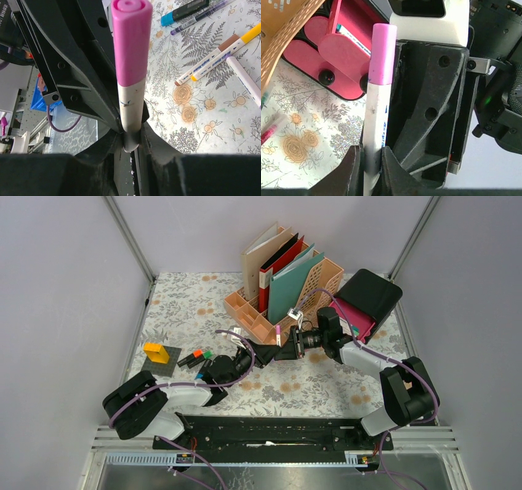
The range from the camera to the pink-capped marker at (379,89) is 134 millimetres.
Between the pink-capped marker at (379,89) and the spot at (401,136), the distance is 38 millimetres.
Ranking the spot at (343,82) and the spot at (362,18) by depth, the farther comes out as the spot at (343,82).
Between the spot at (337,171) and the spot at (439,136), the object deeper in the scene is the spot at (439,136).
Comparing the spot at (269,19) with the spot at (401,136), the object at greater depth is the spot at (269,19).
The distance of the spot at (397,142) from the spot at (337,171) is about 64 millimetres.
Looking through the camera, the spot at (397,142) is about 156 millimetres away.
